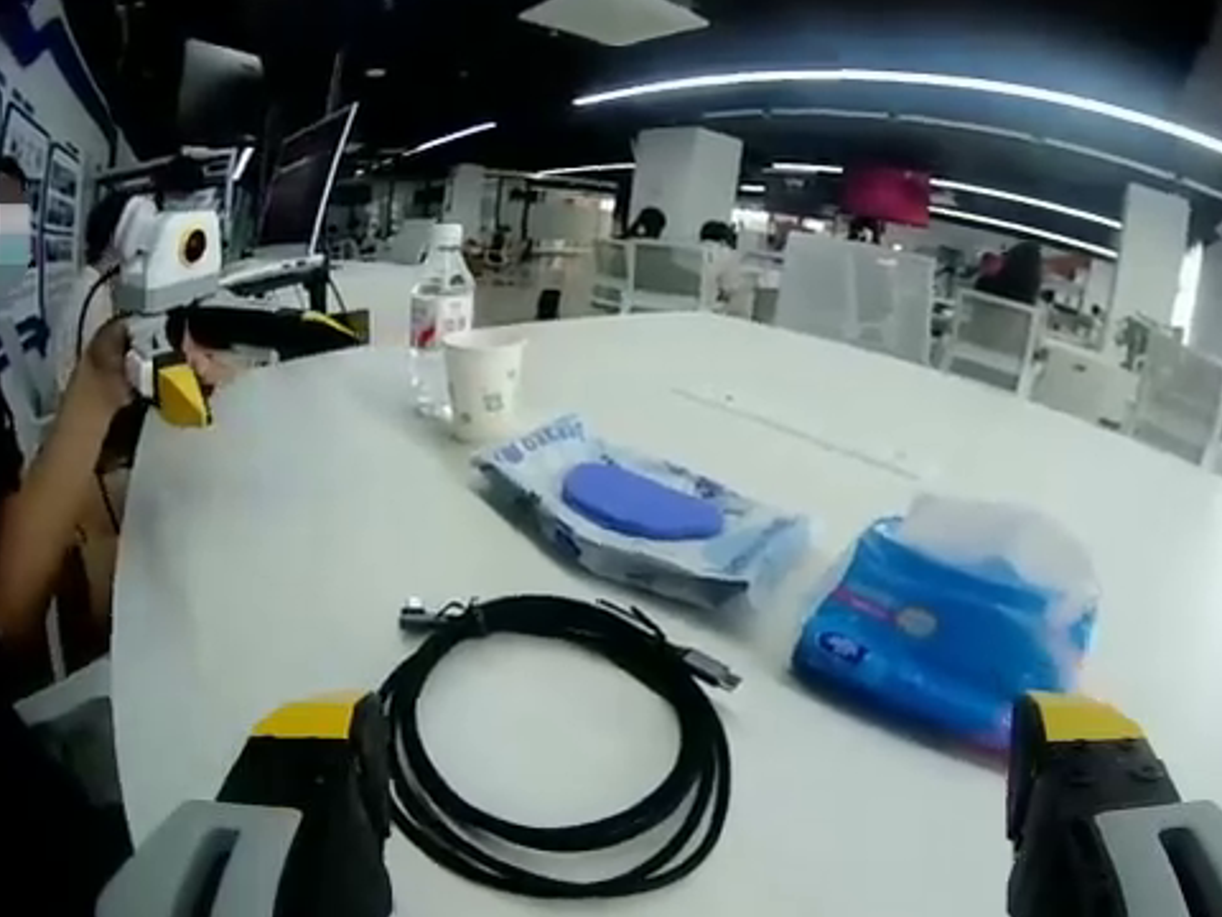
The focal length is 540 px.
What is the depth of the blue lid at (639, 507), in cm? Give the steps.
Real size ≈ 10.1 cm
Edge pixels: (566, 479), (714, 536)
Size in pixels = sqrt((714 - 566)^2 + (536 - 479)^2) = 159 px
Depth = focal length * real size / size in pixels = 540 * 10.1 / 159 = 34.3 cm
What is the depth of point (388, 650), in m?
0.21
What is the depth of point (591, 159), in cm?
480.7
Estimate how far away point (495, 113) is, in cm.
429.0
